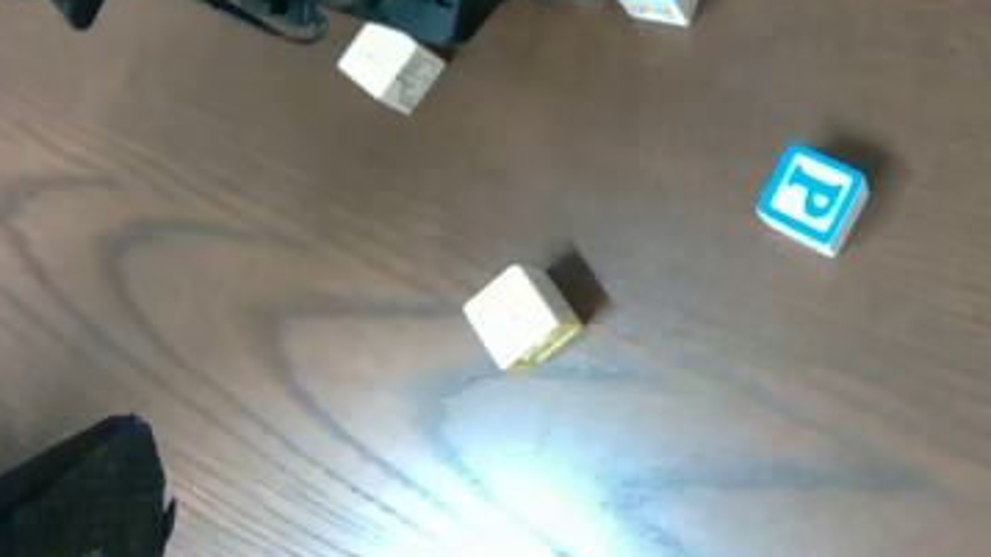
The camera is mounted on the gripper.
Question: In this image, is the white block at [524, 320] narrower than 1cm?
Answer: No

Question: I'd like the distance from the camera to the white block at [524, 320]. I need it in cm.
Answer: Approximately 35.1cm

